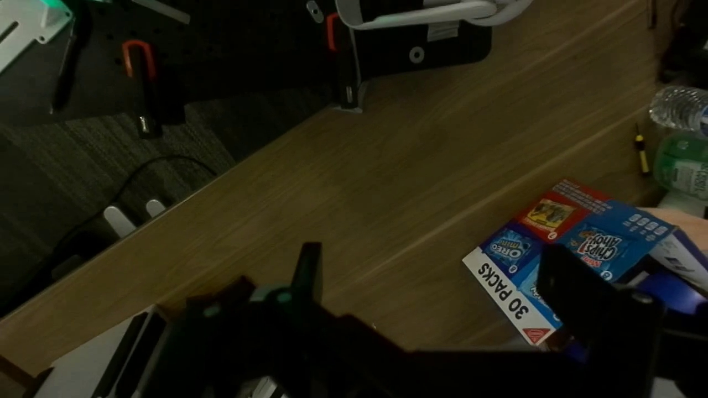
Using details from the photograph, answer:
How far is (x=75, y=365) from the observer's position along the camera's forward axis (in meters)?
0.667

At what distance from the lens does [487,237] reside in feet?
2.463

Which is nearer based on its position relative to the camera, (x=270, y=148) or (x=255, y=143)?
(x=270, y=148)

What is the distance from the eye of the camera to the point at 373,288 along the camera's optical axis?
0.764 metres

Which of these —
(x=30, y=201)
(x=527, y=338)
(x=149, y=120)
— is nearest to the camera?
(x=149, y=120)

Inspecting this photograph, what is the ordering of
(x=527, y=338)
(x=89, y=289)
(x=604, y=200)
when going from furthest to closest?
1. (x=89, y=289)
2. (x=604, y=200)
3. (x=527, y=338)

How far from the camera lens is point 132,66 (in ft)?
1.495

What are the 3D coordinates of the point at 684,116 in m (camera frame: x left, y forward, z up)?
(-0.514, 0.636, 0.132)

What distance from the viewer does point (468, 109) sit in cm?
64.6

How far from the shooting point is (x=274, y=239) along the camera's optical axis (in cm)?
69.4

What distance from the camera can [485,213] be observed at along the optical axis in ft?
2.390

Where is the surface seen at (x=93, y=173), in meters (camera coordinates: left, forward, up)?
(0.834, 1.288, 0.085)

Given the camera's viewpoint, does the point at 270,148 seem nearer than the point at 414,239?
Yes

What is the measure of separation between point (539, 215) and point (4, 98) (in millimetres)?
778

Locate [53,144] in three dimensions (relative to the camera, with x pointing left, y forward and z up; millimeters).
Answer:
(929, 1249, 173)

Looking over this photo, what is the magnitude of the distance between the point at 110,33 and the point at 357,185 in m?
0.388

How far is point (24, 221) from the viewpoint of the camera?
132.2 centimetres

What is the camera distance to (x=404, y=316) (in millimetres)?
801

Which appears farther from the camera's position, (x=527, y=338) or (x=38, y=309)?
(x=38, y=309)

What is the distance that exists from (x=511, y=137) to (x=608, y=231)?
205 mm

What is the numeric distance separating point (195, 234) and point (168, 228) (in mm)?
42

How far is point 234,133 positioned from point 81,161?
48.4 centimetres

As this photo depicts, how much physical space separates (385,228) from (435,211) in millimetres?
93
